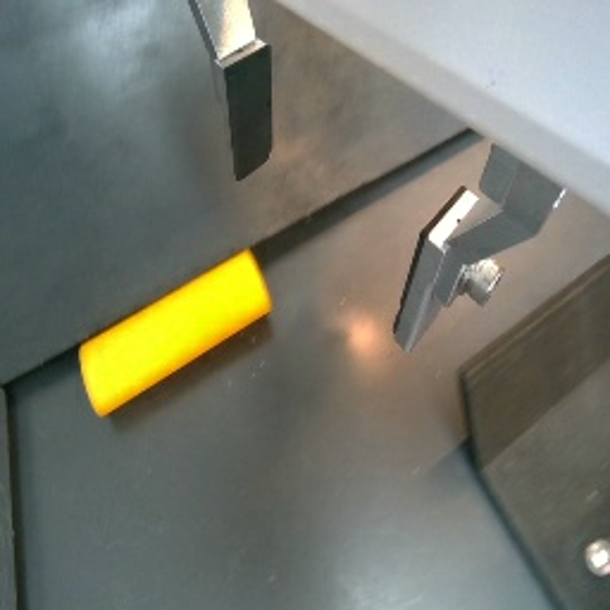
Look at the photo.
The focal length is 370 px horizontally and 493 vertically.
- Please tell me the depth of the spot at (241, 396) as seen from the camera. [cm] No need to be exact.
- About 20 centimeters.
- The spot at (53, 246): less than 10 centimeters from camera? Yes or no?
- no
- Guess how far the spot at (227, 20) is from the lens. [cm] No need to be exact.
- Looks like 14 centimeters.
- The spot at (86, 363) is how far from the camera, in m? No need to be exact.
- Roughly 0.19 meters from the viewpoint.
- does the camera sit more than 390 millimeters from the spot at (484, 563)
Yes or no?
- no
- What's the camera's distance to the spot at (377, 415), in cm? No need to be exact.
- 20 centimeters, roughly.
